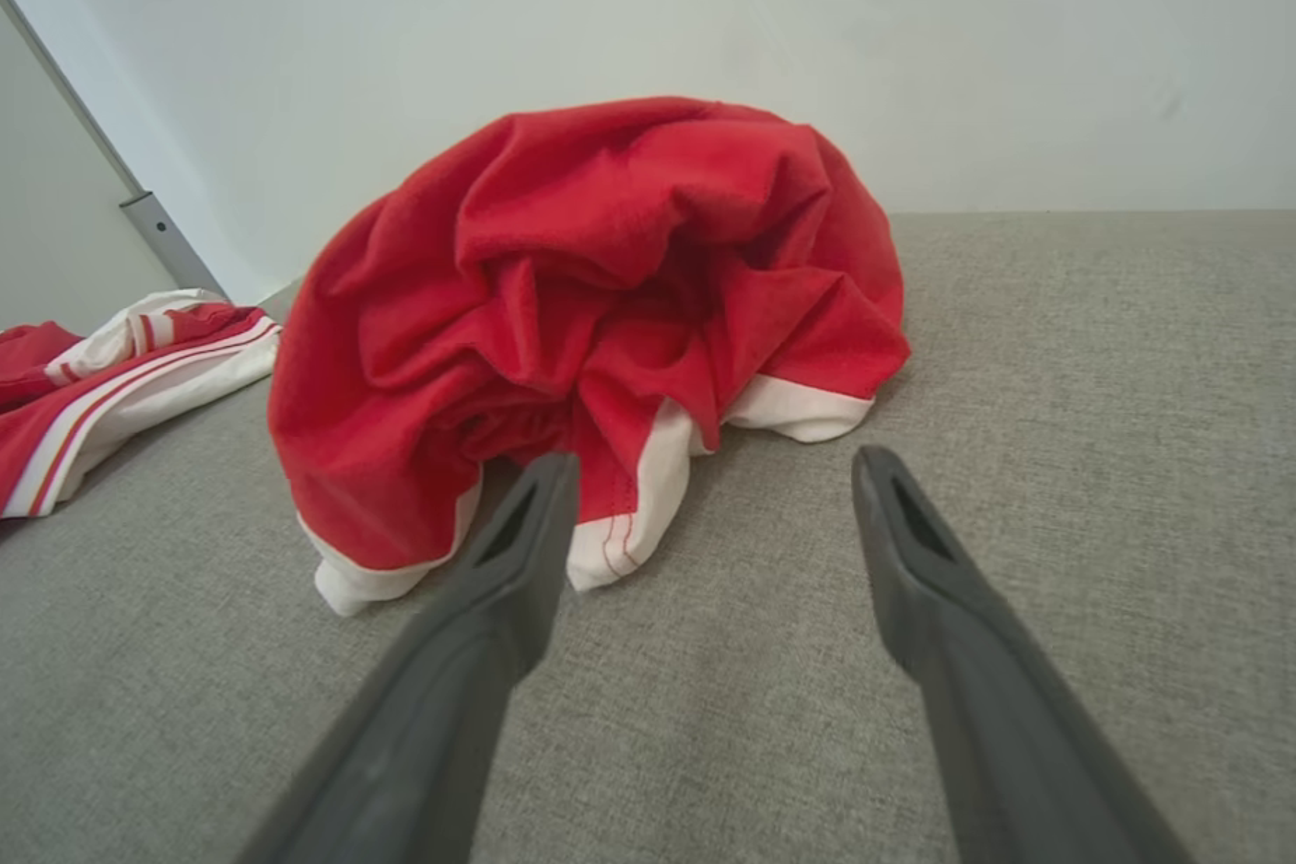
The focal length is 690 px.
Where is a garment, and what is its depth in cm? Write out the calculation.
Position in the image: (598, 275)
Opposite edges: (300, 516), (845, 161)
Size in the image = √((845 - 300)² + (516 - 161)²) = 650 px
Actual size ≈ 17.6 cm
Distance from the camera = focal length · actual size / size in the image = 690 · 17.6 / 650 = 18.7 cm
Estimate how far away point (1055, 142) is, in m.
0.444
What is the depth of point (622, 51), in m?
0.540
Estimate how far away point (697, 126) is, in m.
0.182
